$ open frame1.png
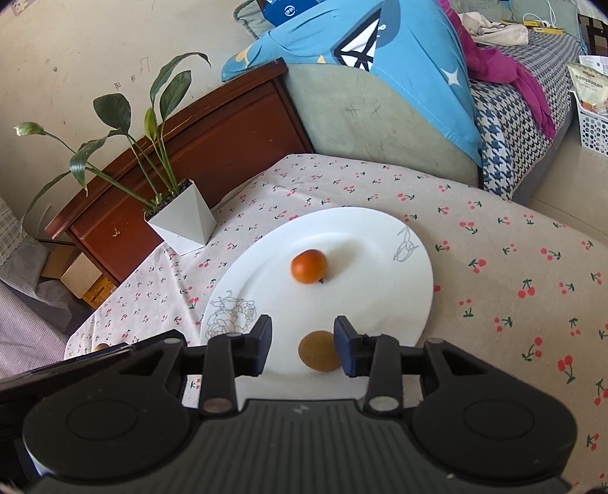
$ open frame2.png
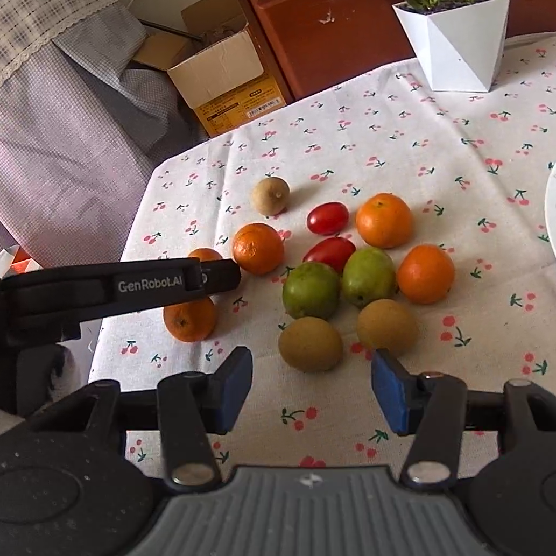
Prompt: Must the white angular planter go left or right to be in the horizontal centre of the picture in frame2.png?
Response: left

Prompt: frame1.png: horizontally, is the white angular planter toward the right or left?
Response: left

